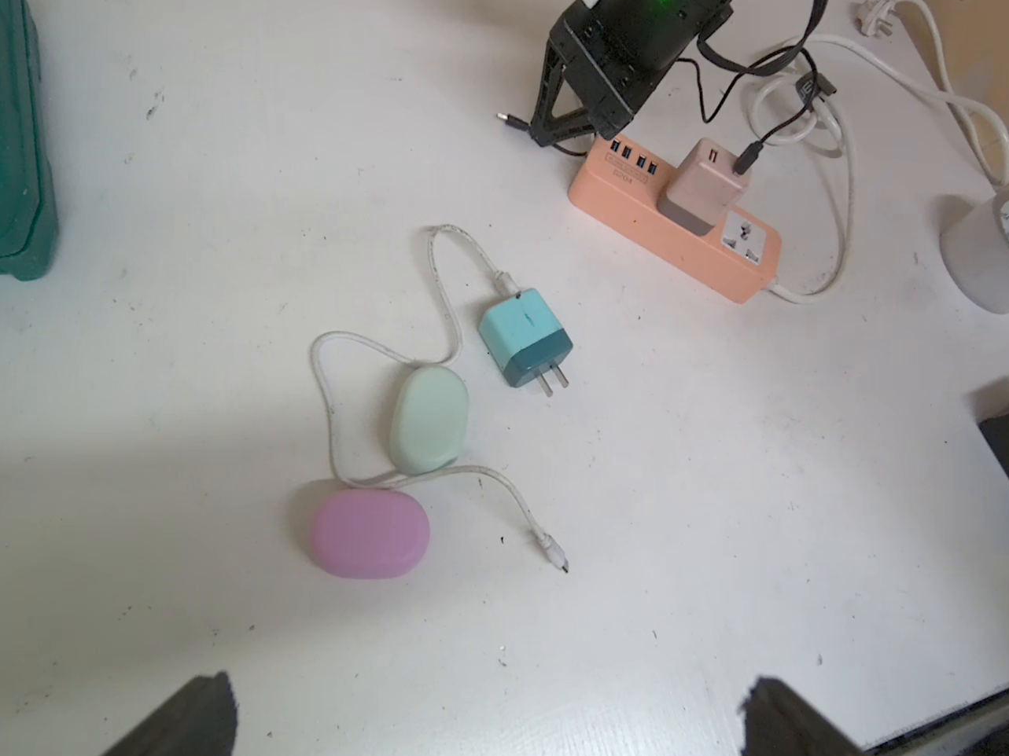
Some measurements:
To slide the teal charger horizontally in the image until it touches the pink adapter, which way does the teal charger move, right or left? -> Right
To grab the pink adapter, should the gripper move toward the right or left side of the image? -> Right
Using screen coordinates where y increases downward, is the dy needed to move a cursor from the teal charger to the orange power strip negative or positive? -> Negative
